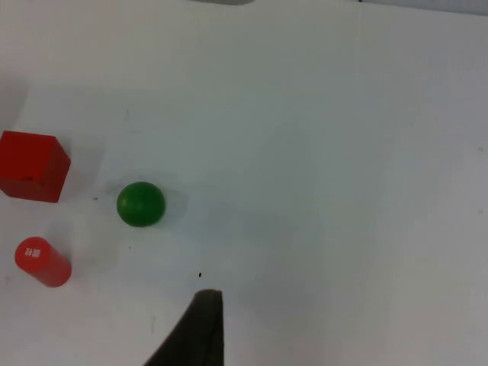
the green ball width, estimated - 4.4 centimeters
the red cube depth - 41.7 centimeters
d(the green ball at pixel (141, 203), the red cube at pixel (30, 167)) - 10.2 centimeters
